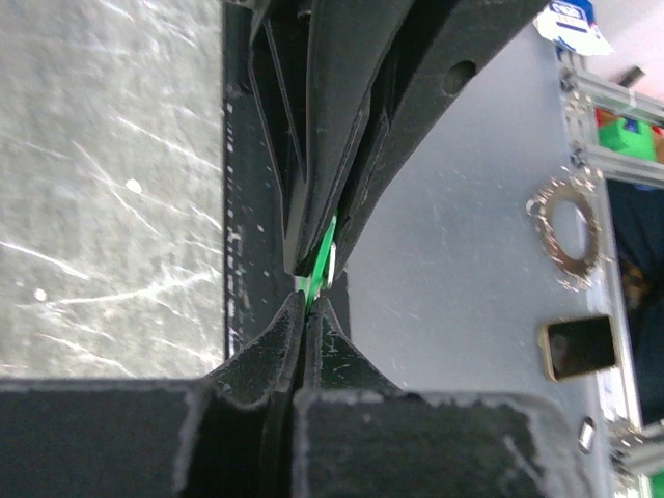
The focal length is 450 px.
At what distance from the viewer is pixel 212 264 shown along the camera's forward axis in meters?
0.382

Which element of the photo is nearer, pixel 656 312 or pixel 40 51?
pixel 40 51

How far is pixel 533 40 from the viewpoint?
25.90 inches

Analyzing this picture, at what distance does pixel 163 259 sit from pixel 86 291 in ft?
0.198

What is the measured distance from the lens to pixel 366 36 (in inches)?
3.85

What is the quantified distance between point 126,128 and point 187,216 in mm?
87

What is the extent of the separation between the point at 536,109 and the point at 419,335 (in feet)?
1.265

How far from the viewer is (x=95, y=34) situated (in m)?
0.368

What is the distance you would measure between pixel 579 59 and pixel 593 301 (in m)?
0.379

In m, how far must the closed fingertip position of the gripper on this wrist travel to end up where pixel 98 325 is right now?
0.253

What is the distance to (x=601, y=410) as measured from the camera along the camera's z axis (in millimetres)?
592

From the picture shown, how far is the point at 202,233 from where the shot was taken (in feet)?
1.255

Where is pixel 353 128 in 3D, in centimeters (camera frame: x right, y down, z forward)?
(0.5, -3.1, 11.5)

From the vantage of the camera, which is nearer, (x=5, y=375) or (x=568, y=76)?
(x=5, y=375)

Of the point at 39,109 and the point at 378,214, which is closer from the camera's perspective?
the point at 39,109

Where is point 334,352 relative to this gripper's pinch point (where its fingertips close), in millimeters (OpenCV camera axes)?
(7, 3, -55)

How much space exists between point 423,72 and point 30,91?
35.2 centimetres

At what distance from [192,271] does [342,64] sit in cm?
30.1

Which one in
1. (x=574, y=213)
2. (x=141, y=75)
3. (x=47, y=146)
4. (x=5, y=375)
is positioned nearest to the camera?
(x=5, y=375)

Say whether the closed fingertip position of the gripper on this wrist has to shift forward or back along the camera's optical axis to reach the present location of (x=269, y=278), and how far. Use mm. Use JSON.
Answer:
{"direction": "forward", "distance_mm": 253}

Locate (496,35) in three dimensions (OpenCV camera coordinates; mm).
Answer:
(37, -48, 101)

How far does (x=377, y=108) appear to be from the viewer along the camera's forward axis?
117 millimetres

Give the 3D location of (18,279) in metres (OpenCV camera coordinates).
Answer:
(-0.223, 0.022, 0.315)

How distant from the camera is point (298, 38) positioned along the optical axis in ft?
0.440

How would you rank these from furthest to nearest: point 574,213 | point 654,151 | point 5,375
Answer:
1. point 654,151
2. point 574,213
3. point 5,375

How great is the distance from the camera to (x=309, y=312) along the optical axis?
124 millimetres

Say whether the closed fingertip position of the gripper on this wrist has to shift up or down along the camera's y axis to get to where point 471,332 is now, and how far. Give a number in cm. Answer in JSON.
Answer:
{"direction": "down", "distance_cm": 7.6}
